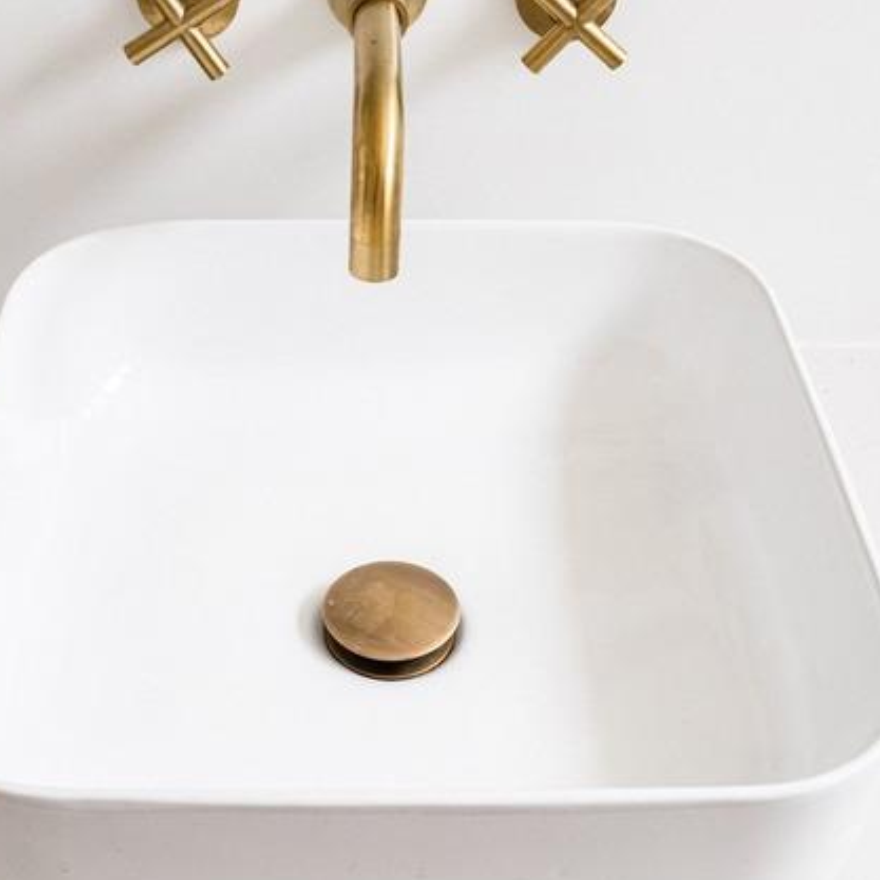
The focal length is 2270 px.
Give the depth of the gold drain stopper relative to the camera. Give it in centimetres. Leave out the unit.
103.8
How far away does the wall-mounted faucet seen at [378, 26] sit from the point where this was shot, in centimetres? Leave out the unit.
107.3
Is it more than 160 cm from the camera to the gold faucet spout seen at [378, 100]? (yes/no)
no
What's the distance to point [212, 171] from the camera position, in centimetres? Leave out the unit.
119.3
